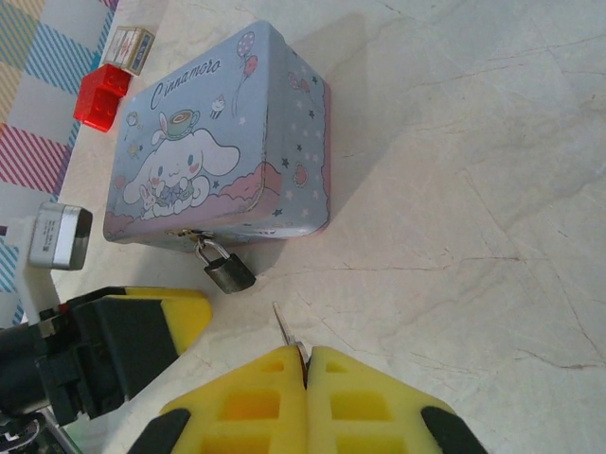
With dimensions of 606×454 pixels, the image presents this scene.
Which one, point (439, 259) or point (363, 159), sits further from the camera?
point (363, 159)

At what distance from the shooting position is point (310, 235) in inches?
10.63

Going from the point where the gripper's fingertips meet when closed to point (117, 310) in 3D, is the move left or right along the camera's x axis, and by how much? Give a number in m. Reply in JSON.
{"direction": "left", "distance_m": 0.104}

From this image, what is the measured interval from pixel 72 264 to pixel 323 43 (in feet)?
0.821

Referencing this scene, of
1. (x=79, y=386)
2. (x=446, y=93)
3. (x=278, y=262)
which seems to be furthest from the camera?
(x=278, y=262)

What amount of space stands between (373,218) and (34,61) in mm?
639

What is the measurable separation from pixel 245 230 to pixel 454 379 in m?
0.151

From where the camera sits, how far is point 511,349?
18.2 centimetres

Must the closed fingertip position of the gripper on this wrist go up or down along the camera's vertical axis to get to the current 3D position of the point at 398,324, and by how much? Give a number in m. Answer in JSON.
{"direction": "down", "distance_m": 0.022}

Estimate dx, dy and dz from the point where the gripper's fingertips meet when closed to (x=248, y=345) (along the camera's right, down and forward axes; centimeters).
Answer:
(-4.0, 5.4, 19.0)

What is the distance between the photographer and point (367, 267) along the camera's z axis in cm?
23.8

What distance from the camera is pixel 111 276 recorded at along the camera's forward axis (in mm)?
427

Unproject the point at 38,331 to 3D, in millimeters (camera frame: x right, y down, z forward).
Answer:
(-148, 59, 210)

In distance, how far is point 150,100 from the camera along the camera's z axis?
29.7cm

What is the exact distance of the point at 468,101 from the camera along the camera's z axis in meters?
0.221

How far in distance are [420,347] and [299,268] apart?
0.100 m

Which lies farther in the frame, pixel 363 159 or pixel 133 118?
pixel 133 118

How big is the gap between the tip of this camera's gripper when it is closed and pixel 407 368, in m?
0.139

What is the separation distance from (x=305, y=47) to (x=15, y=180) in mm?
539

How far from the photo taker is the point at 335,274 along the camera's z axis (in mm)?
251

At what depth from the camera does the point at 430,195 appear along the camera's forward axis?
0.732 ft

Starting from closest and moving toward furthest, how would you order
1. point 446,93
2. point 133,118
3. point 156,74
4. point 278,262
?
point 446,93 → point 278,262 → point 133,118 → point 156,74

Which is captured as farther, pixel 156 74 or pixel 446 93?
pixel 156 74

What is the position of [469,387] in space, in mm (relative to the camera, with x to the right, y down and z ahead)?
(87, 82, 189)

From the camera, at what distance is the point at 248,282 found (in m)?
0.283

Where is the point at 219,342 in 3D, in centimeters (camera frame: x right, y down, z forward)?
(-6.4, 9.3, 30.1)

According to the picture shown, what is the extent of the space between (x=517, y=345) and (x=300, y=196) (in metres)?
0.141
